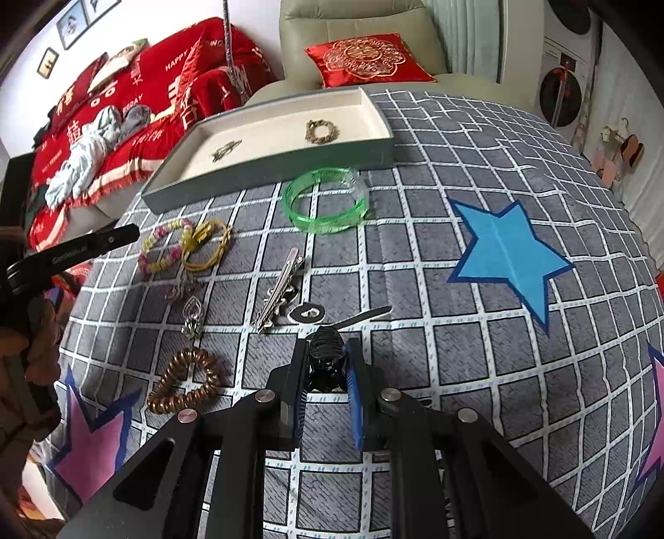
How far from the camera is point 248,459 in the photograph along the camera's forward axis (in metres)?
0.05

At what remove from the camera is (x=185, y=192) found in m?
0.24

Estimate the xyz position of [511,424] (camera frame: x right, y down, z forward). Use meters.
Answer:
(0.111, 0.084, 0.104)

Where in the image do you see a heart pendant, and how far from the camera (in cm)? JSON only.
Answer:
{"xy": [193, 316], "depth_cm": 17.3}

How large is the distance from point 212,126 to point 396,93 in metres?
0.34

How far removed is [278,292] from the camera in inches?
6.66

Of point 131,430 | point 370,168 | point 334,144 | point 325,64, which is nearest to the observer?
point 131,430

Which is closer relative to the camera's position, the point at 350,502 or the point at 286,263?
the point at 350,502

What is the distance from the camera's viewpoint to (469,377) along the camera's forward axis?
4.98 inches

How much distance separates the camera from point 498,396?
4.55 inches

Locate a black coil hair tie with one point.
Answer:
(326, 359)

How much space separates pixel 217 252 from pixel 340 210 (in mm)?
110

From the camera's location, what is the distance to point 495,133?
0.27 meters

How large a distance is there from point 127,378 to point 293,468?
0.508 feet

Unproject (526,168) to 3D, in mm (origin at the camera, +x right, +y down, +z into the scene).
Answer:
(242, -139, 213)

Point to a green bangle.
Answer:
[326,200]

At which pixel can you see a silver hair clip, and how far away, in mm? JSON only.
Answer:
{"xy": [279, 290], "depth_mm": 170}

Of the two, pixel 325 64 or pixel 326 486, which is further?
pixel 325 64

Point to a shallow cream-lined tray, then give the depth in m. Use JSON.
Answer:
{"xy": [265, 167], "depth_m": 0.228}

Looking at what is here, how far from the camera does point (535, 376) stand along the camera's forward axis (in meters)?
0.12

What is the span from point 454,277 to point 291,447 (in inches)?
5.95

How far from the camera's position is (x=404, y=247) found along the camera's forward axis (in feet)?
0.59

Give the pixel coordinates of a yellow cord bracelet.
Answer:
[208,245]
